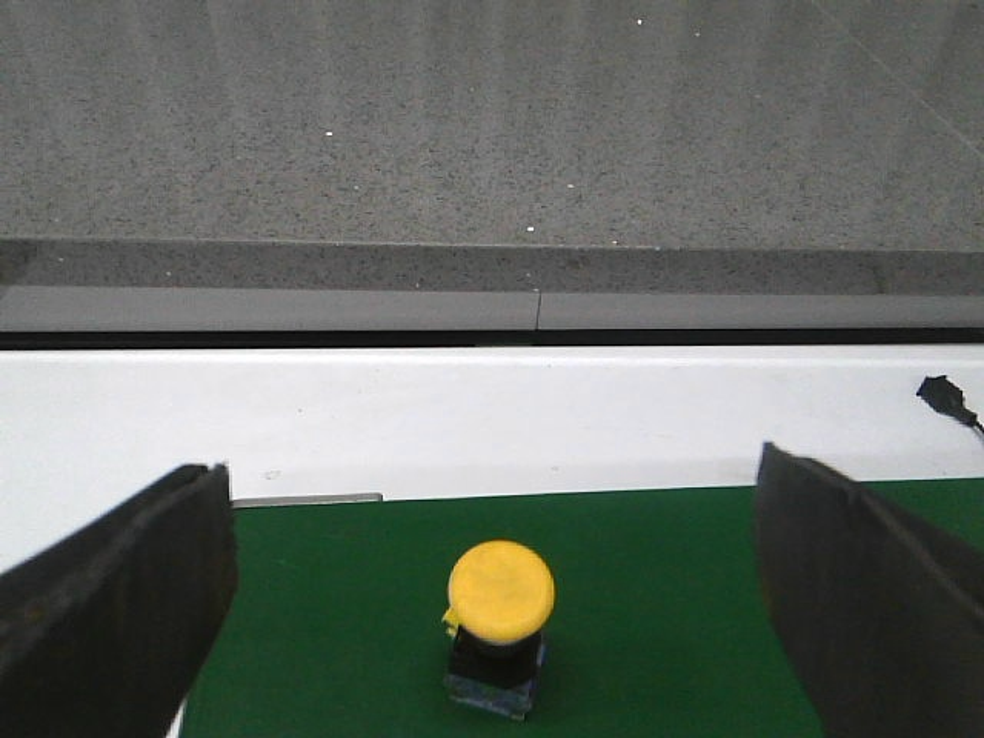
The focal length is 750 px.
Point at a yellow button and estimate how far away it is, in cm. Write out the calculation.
Position in the image: (500, 585)
Opposite edges: (452, 569), (549, 613)
Size in pixels = √((549 - 452)² + (613 - 569)²) = 107 px
Physical size ≈ 3.6 cm
Distance from the camera = focal length · physical size / size in pixels = 750 · 3.6 / 107 = 25.2 cm
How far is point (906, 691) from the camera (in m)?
0.073
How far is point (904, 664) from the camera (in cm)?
7.4
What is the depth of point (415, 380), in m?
0.544
